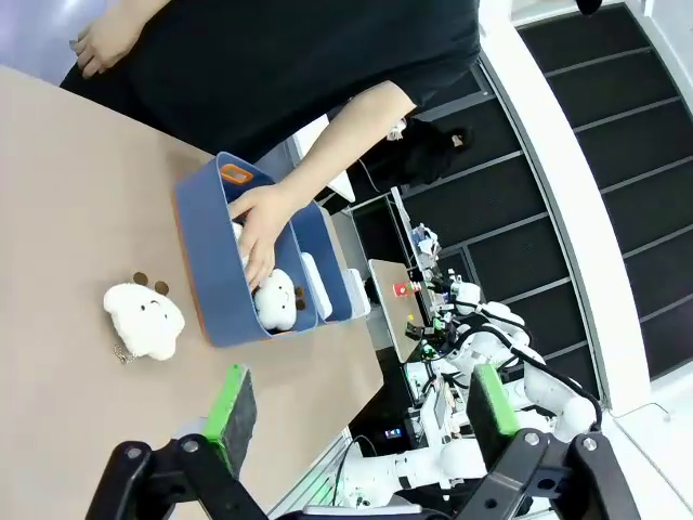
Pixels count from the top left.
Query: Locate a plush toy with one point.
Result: (145, 321)
